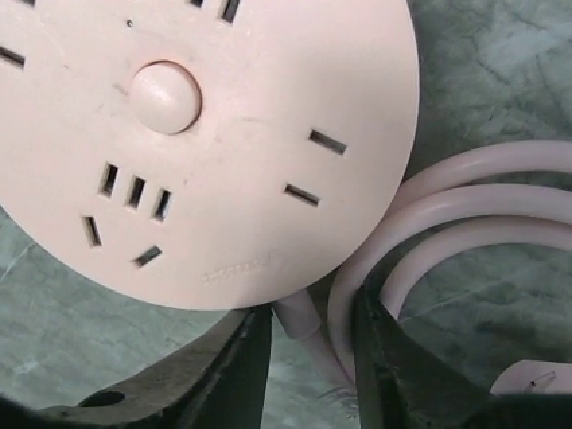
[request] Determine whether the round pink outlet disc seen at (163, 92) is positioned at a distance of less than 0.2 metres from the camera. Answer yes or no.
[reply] Yes.
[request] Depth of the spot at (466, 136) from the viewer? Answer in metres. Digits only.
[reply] 0.13
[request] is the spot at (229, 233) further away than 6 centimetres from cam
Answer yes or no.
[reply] Yes.
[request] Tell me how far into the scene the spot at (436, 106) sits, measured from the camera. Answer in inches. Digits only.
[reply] 5
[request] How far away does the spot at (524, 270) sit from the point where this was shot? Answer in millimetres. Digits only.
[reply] 138
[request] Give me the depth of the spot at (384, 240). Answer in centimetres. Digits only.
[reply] 13
